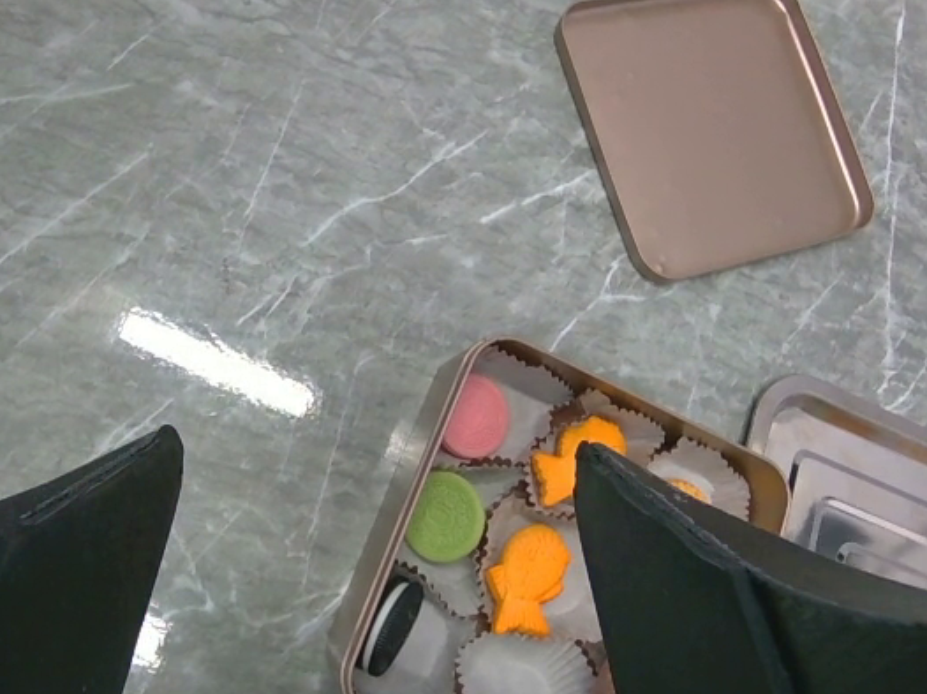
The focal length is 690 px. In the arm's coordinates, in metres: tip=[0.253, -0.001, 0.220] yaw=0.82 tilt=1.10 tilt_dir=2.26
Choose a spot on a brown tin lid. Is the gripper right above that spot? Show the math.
Brown tin lid: pixel (712, 118)
Going straight down, the gripper lands at: (289, 485)
Gap right in the picture ≈ 0.260 m
Gap up in the picture ≈ 0.239 m
Picture right, in the arm's axes = (cos(yaw), sin(yaw)) = (cos(0.82), sin(0.82)) = (0.682, 0.731)
Picture up, in the arm's axes = (-sin(yaw), cos(yaw)) = (-0.731, 0.682)
Move = gap right · picture right + gap up · picture up = 0.260 · (0.682, 0.731) + 0.239 · (-0.731, 0.682) = (0.003, 0.353) m
Goal = tip + move = (0.253, -0.001) + (0.003, 0.353) = (0.256, 0.352) m
Length of the move = √(0.003² + 0.353²) = 0.353 m
Lined up (within 0.02 m)? 0.353 ≥ 0.02, so no
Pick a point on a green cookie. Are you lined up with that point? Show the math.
Green cookie: pixel (446, 525)
Going straight down, the gripper lands at: (289, 485)
Gap right in the picture ≈ 0.074 m
Gap up in the picture ≈ -0.019 m
Picture right, in the arm's axes = (cos(yaw), sin(yaw)) = (cos(0.82), sin(0.82)) = (0.682, 0.731)
Picture up, in the arm's axes = (-sin(yaw), cos(yaw)) = (-0.731, 0.682)
Move = gap right · picture right + gap up · picture up = 0.074 · (0.682, 0.731) + (-0.019) · (-0.731, 0.682) = (0.064, 0.041) m
Goal = tip + move = (0.253, -0.001) + (0.064, 0.041) = (0.317, 0.040) m
Length of the move = √(0.064² + 0.041²) = 0.076 m
Lined up (within 0.02 m)? 0.076 ≥ 0.02, so no
